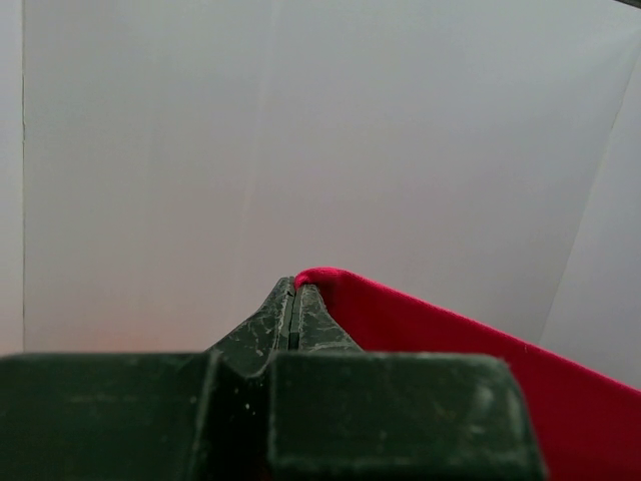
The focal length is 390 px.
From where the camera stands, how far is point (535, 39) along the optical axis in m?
0.819

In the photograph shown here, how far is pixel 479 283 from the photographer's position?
3.156 feet

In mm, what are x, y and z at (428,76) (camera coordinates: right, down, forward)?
(232, -338, 788)

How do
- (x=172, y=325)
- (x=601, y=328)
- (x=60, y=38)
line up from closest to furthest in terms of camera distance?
(x=60, y=38) → (x=172, y=325) → (x=601, y=328)

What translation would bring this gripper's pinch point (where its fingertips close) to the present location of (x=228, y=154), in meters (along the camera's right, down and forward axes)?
(-0.153, -0.185, 0.590)

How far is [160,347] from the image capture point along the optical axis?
2.664 feet

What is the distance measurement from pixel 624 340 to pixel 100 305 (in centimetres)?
109.8

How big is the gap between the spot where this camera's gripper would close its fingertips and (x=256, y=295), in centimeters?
69.9

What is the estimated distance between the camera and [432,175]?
853mm

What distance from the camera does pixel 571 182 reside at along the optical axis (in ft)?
3.080

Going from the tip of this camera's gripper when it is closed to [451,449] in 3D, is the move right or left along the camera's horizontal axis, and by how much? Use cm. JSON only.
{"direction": "right", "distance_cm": 1.6}

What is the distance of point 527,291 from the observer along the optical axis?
1.001 meters

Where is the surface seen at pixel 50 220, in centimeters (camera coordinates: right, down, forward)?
(-46.5, -4.1, 68.9)

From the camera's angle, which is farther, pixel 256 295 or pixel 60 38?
pixel 256 295

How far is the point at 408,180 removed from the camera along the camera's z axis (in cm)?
84.3

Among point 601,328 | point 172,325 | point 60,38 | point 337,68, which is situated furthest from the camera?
point 601,328

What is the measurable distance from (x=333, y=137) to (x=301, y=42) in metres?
0.180

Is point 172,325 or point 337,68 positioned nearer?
point 337,68

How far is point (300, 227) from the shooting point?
81.5 centimetres

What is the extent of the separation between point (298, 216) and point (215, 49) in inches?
13.43

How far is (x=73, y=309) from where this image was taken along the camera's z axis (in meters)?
0.742

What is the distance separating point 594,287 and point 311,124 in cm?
76.7

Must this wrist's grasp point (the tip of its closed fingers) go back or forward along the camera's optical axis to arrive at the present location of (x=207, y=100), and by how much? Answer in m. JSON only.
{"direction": "forward", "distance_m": 0.554}

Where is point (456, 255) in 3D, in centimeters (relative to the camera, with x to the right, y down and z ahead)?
(33.8, 2.5, 92.5)

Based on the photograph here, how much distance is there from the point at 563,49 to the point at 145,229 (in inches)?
37.27

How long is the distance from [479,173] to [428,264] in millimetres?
232

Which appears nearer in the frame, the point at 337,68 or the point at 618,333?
the point at 337,68
